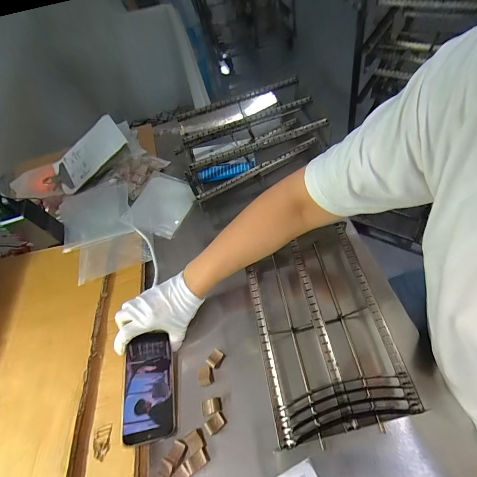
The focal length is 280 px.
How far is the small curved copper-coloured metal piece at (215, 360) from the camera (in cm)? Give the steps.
Opposite edges: (222, 351), (209, 366)
Actual span across the line of sight ≈ 3.4 cm
Apparent span = √((222 - 209)² + (366 - 351)²) = 20 px
Depth = focal length · actual span / apparent span = 280 · 3.4 / 20 = 47.6 cm
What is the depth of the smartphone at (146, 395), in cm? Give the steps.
Opposite edges: (149, 332), (149, 442)
Actual span across the line of sight ≈ 17.5 cm
Apparent span = 442 - 332 = 110 px
Depth = focal length · actual span / apparent span = 280 · 17.5 / 110 = 44.5 cm
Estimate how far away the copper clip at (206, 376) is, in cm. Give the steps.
Opposite edges: (206, 364), (206, 386)
Actual span across the line of sight ≈ 3.7 cm
Apparent span = 386 - 364 = 22 px
Depth = focal length · actual span / apparent span = 280 · 3.7 / 22 = 47.1 cm
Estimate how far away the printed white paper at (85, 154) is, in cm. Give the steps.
Opposite edges: (60, 185), (119, 125)
Actual span across the line of sight ≈ 22.3 cm
Apparent span = √((119 - 60)² + (185 - 125)²) = 84 px
Depth = focal length · actual span / apparent span = 280 · 22.3 / 84 = 74.3 cm
